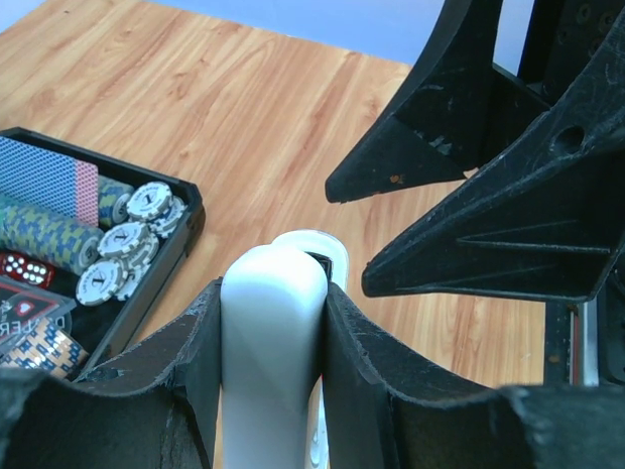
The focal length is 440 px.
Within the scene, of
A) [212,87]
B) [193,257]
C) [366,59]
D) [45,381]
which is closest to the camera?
[45,381]

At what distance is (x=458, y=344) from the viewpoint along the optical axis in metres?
0.36

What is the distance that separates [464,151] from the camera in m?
0.21

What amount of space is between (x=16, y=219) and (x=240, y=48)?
1.218 ft

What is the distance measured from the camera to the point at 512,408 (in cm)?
3.7

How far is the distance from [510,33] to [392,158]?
468 millimetres

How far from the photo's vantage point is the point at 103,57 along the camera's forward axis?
534mm

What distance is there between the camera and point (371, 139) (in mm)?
198

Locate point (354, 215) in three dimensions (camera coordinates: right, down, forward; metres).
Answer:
(0.039, -0.018, 0.424)

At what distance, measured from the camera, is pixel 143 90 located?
0.50 m

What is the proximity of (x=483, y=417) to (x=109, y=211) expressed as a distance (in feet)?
1.14

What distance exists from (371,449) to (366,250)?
33.4 centimetres

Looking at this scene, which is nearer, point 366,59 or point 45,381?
point 45,381

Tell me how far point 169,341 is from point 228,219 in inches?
12.73

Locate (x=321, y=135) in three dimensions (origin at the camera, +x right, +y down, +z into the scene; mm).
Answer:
(8, -109, 486)

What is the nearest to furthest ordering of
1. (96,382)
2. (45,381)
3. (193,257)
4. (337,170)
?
(45,381) → (96,382) → (337,170) → (193,257)

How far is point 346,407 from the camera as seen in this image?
0.09 metres

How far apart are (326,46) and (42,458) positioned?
2.038 feet

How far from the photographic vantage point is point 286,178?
0.44m

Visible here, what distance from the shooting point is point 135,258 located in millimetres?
331

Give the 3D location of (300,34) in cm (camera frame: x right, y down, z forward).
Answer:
(-1.9, -30.2, 66.0)

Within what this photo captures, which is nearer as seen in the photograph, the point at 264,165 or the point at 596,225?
the point at 596,225

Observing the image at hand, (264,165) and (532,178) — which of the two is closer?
(532,178)
